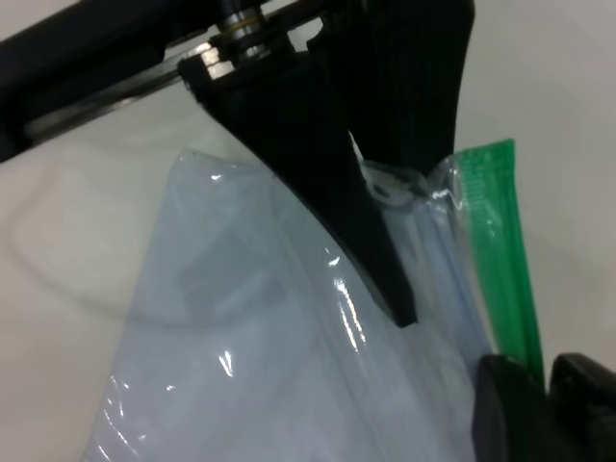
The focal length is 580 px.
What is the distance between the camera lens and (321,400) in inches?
10.18

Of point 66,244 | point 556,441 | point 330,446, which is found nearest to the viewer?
point 556,441

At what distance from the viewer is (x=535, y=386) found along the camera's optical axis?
108mm

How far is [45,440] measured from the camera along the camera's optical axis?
269 millimetres

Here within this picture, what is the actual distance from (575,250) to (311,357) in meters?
0.135

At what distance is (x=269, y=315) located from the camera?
0.274 m

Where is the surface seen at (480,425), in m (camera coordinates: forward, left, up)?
(0.120, -0.036, -0.039)

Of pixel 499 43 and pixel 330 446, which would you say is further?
pixel 499 43

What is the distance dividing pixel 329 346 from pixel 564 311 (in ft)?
0.358

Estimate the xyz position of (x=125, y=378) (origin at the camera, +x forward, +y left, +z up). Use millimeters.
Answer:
(272, 82, -66)

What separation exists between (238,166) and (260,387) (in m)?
0.111

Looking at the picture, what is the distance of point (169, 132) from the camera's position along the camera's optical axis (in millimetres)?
319

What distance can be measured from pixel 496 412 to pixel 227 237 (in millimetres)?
199

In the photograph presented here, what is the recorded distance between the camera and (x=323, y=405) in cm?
25.8

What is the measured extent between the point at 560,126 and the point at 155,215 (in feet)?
0.699

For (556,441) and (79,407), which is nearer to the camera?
(556,441)

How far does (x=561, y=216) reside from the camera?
28.6 centimetres

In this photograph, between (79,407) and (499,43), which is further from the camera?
(499,43)

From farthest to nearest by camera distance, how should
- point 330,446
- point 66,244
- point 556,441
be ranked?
point 66,244, point 330,446, point 556,441

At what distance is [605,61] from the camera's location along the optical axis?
1.033 ft

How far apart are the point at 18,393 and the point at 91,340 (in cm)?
4.0

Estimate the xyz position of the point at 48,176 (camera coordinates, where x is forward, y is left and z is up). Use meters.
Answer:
(0.315, 0.135, 0.032)

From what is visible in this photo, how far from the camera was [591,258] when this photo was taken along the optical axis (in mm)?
278
